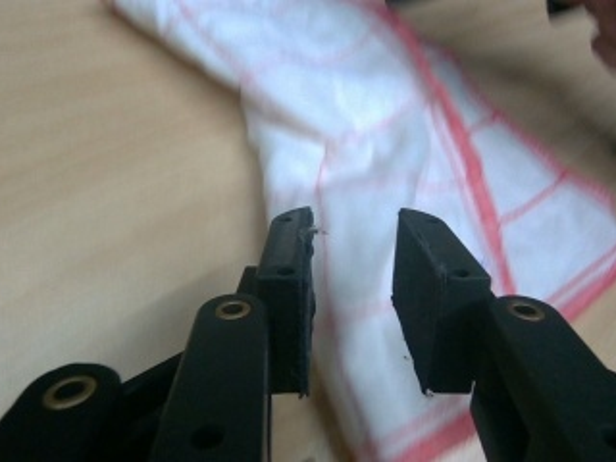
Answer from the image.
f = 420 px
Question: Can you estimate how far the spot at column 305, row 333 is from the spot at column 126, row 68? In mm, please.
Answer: 170 mm

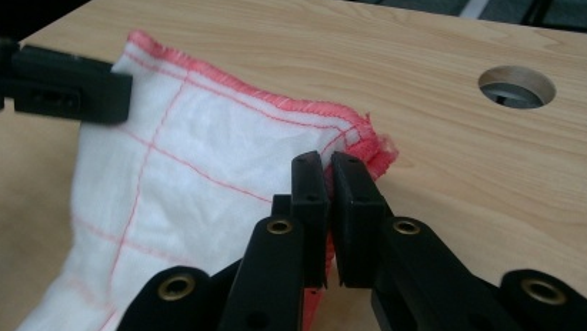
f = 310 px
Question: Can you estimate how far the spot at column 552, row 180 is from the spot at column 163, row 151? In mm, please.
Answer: 213 mm

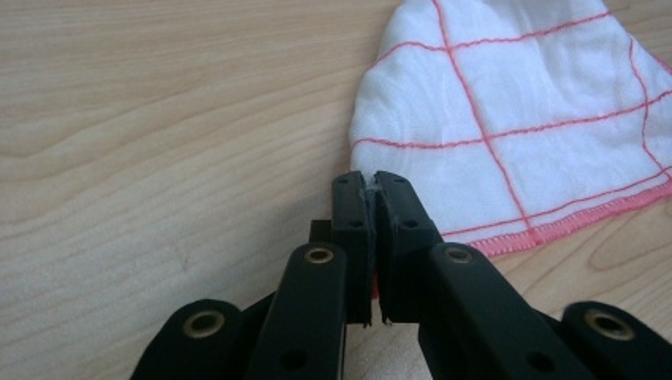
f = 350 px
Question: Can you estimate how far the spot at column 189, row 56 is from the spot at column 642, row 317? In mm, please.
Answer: 209 mm

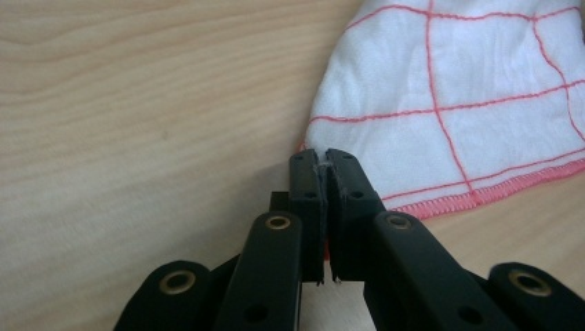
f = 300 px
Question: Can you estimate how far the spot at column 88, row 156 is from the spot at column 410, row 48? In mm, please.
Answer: 156 mm

